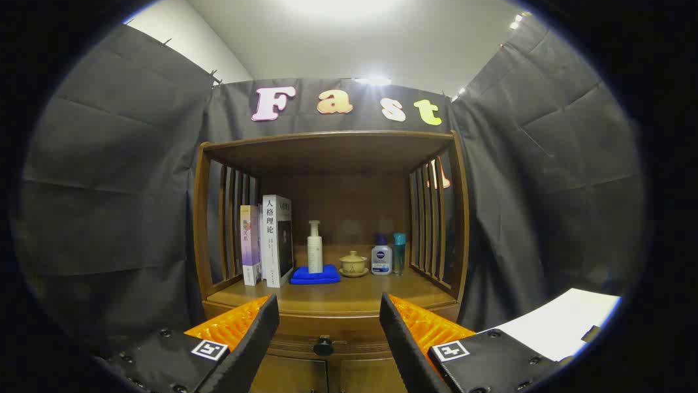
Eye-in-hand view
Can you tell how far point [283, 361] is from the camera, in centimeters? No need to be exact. From the lens, point [283, 361] is about 29 centimeters away.
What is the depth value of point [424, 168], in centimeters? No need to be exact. Point [424, 168] lies at roughly 59 centimeters from the camera.
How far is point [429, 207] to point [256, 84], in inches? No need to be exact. The distance separating point [429, 207] and point [256, 84] is roughly 58 inches.
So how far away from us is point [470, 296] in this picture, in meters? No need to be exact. The z-distance from the camera to point [470, 296] is 0.94 meters.
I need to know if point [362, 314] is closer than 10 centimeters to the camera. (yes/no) No
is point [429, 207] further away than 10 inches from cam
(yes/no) Yes
